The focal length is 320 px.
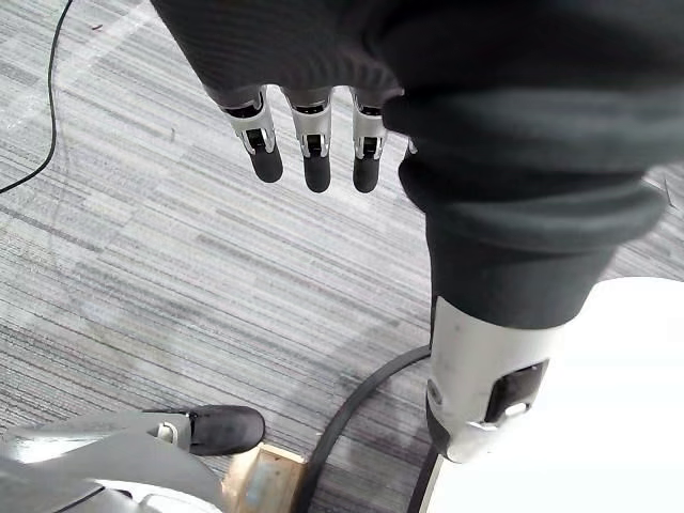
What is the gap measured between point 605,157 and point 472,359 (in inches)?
1.84

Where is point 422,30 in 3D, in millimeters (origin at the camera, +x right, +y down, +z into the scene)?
(10, -33, 45)

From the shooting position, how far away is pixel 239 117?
130mm

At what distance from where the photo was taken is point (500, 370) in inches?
2.81

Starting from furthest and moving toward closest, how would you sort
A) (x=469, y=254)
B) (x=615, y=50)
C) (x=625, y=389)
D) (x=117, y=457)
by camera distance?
(x=625, y=389) > (x=117, y=457) > (x=469, y=254) > (x=615, y=50)

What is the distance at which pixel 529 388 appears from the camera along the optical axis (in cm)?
7.5

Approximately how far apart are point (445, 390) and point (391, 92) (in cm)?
9.0

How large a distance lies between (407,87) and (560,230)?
3.4cm

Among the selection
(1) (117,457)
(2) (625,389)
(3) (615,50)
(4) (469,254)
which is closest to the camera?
(3) (615,50)

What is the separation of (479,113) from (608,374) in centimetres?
27.5

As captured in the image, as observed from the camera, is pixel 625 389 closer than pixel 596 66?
No

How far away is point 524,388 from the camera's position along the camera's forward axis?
74mm

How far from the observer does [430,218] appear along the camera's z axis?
6.5cm

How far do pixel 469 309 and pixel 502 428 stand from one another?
4.0 centimetres

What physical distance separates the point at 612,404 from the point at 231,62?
304 mm

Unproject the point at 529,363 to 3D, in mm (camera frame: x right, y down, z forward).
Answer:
(38, 21, 69)

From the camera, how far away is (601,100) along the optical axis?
4.0 centimetres

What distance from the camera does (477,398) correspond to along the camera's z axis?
79 millimetres

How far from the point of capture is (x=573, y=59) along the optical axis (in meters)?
0.038

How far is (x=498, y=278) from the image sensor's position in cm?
6.0

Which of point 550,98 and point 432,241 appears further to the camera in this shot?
point 432,241

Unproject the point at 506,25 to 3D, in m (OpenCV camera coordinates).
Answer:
(0.018, -0.028, 0.038)

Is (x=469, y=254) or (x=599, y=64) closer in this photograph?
(x=599, y=64)
